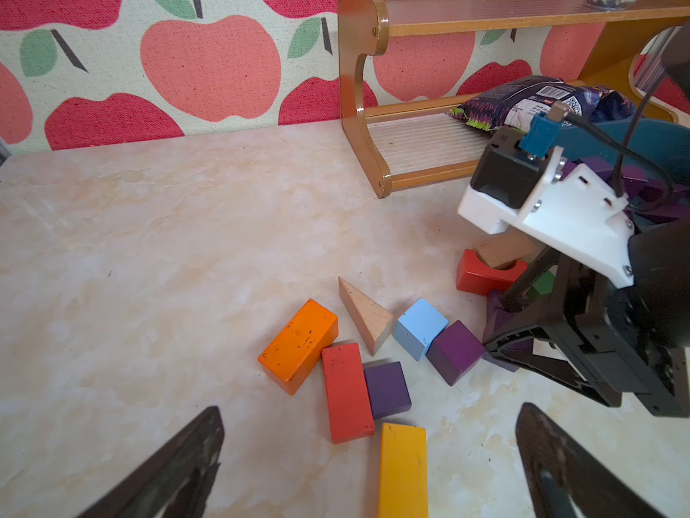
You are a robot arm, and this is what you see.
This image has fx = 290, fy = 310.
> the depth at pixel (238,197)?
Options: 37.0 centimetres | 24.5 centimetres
37.0 centimetres
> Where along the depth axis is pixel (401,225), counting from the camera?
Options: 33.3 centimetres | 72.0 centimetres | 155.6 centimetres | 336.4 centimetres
33.3 centimetres
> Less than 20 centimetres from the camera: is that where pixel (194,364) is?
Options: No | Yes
No
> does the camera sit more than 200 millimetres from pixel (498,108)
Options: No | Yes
Yes
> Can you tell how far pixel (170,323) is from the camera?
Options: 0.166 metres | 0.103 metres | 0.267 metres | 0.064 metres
0.267 metres
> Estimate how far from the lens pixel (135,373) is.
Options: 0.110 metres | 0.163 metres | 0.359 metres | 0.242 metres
0.242 metres
